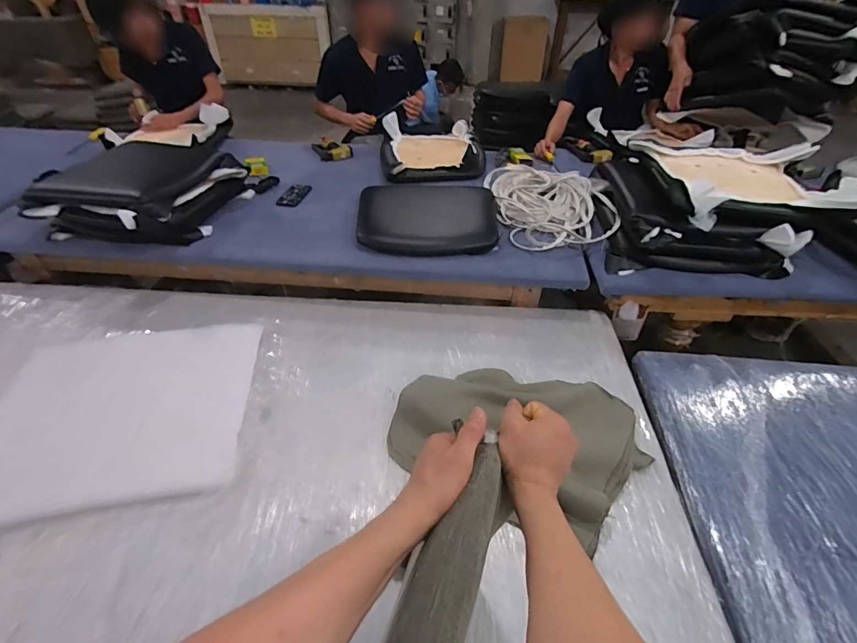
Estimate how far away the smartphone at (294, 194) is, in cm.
160.2
